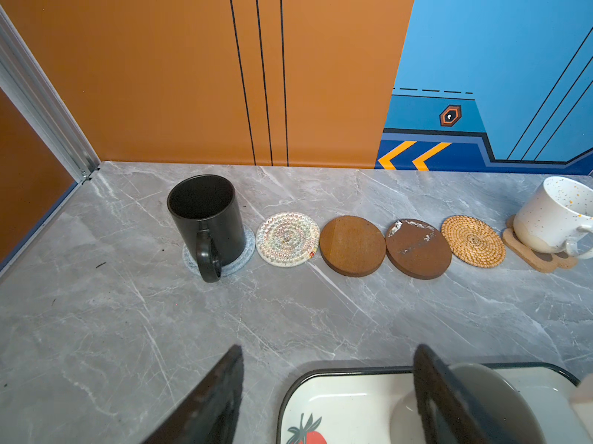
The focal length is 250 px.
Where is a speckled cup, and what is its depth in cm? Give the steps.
Pixel: (564, 211)
Endpoints: (557, 252), (570, 178)
Size in the image = sqrt((570 - 557)^2 + (252 - 178)^2) = 75 px
True size: about 11.8 cm
Depth = focal length * true size / size in the image = 250 * 11.8 / 75 = 39.3 cm
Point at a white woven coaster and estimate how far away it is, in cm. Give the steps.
Pixel: (287, 235)
Endpoints: (255, 239), (318, 239)
Size in the image = 318 - 255 = 63 px
True size: about 10.0 cm
Depth = focal length * true size / size in the image = 250 * 10.0 / 63 = 39.7 cm
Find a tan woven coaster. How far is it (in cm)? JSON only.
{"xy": [475, 242], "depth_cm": 43.4}
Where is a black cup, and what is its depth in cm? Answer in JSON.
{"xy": [203, 207], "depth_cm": 36.3}
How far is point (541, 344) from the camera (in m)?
0.334
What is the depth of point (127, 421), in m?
0.250
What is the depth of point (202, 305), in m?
0.332
